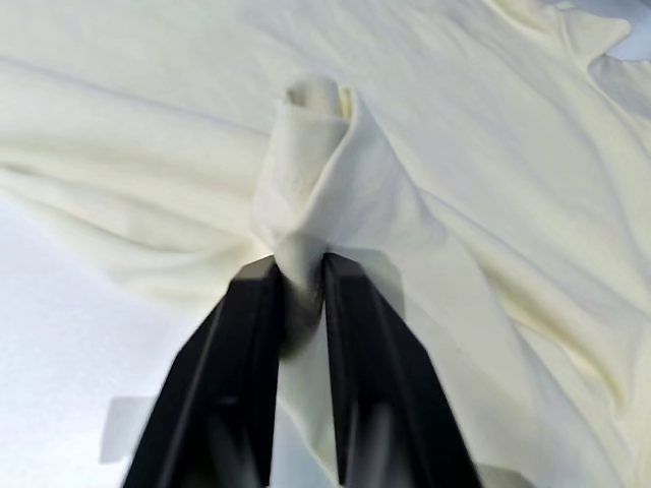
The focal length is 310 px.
closer: the surface at (x=479, y=225) or the surface at (x=83, y=128) = The surface at (x=83, y=128)
farther object (the surface at (x=472, y=306) | the surface at (x=210, y=76)) = The surface at (x=210, y=76)
the surface at (x=89, y=196) depth from viewpoint = 11.0 cm
the surface at (x=57, y=276) depth from viewpoint = 10.4 cm
true distance the surface at (x=83, y=128) to the surface at (x=210, y=76) = 5.8 cm
estimated depth of the surface at (x=516, y=362) = 11.1 cm
direct distance the surface at (x=89, y=196)–the surface at (x=516, y=362) = 16.4 cm
